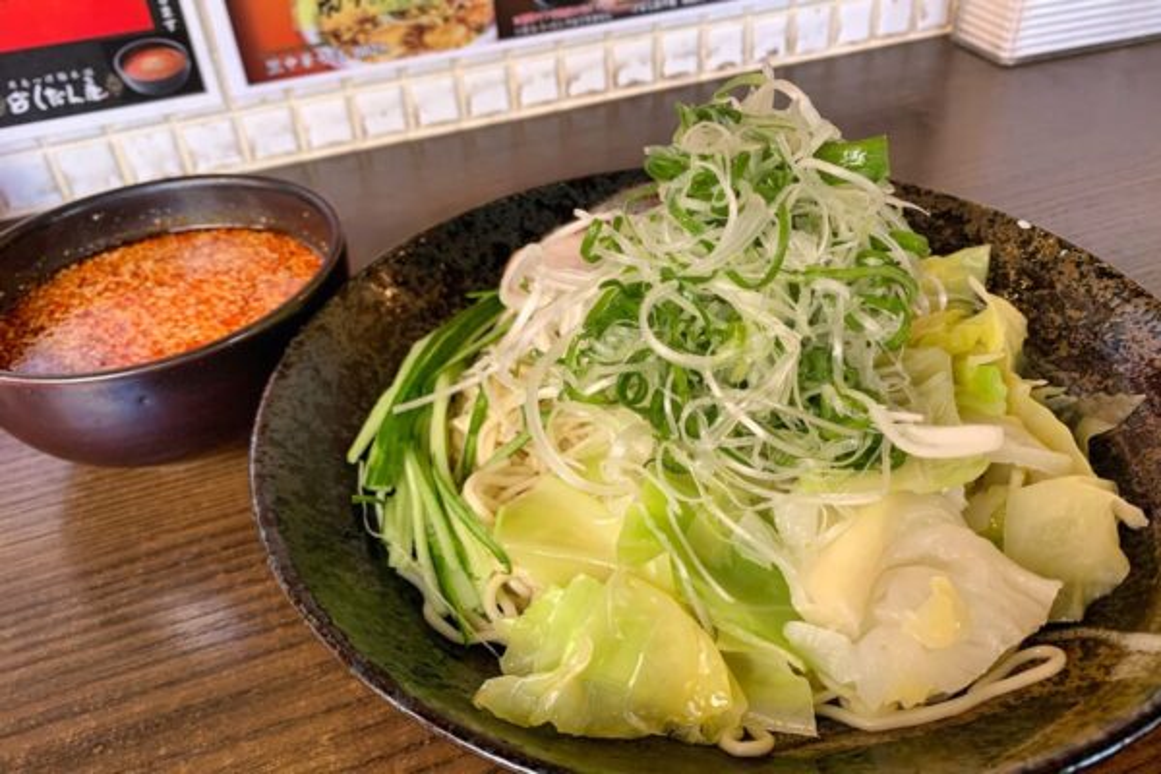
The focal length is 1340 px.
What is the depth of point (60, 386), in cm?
35.3
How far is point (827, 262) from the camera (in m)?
0.334
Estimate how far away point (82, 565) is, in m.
0.379
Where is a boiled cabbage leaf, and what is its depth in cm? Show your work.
Pixel: (912, 604)
Edge pixels: (786, 633), (1055, 581)
Span in pixels = sqrt((1055 - 786)^2 + (633 - 581)^2) = 274 px
Real span: about 6.3 cm
Distance from the camera = focal length * real span / span in pixels = 1340 * 6.3 / 274 = 30.8 cm
